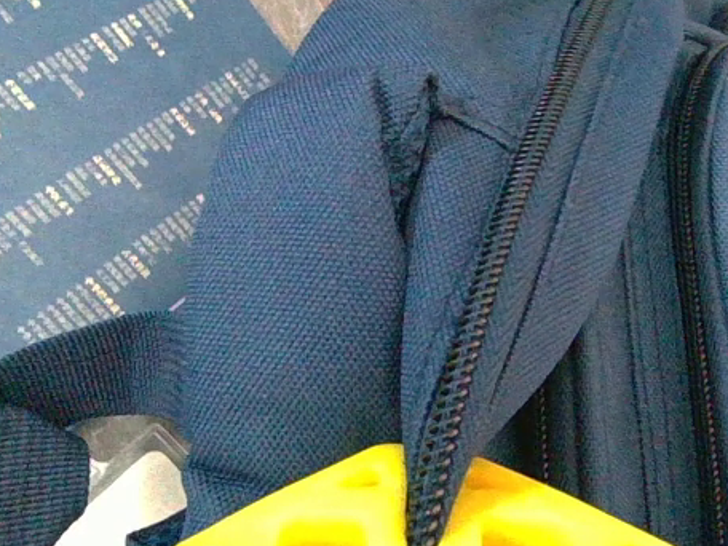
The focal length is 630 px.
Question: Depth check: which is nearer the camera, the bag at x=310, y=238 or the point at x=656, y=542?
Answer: Looks like the point at x=656, y=542.

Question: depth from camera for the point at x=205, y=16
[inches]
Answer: Roughly 8.9 inches.

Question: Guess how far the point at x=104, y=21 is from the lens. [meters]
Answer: The camera is 0.212 meters from the point at x=104, y=21.

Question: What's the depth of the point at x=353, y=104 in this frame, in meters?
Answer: Close to 0.112 meters.

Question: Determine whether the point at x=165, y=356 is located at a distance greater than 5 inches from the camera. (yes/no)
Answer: Yes.

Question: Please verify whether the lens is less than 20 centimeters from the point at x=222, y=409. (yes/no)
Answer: Yes.

